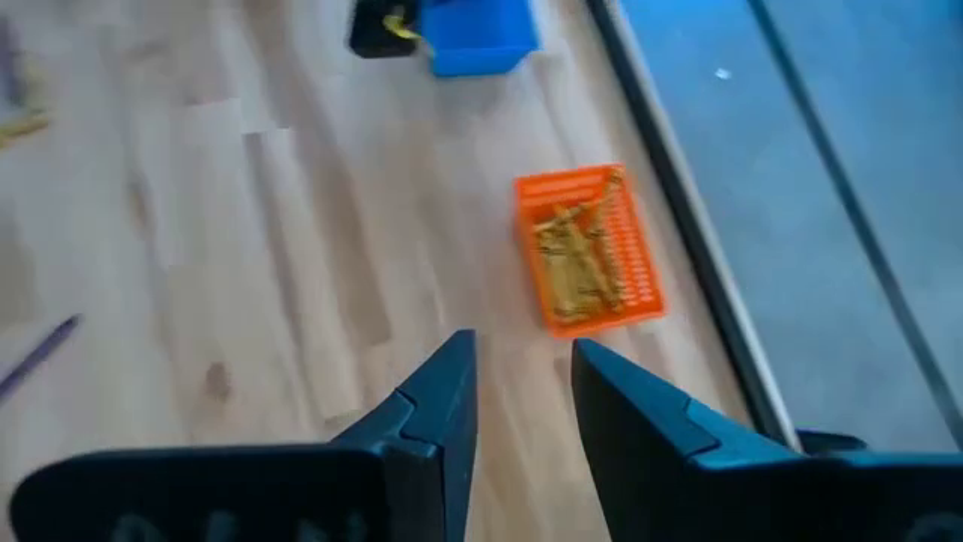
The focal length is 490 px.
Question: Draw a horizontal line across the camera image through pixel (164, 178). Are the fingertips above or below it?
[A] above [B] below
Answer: [B]

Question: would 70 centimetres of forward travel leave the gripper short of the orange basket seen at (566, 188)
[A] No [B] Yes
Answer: [A]

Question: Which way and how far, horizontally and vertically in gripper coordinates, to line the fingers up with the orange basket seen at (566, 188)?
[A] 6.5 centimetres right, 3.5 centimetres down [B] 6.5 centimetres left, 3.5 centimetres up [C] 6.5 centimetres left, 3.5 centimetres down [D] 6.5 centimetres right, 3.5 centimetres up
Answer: [A]

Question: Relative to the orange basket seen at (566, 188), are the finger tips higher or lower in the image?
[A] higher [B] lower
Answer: [B]

